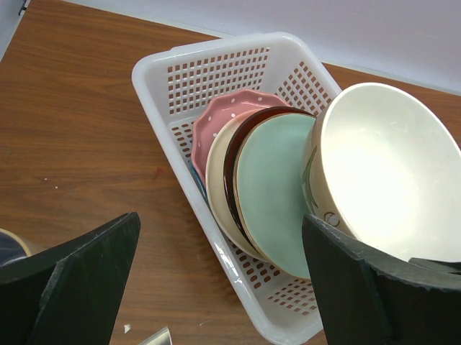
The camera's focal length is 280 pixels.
If the camera turned away from the cream bowl located at [382, 172] by mistake, from which edge of the view would the cream bowl located at [382, 172] leave, right or left?
(1) right
(2) left
Answer: (1) right
For a person standing where the camera is and facing the same way, which hand, right or left, is farther from the cream bowl located at [382, 172]?
(1) right
(2) left
Answer: (2) left
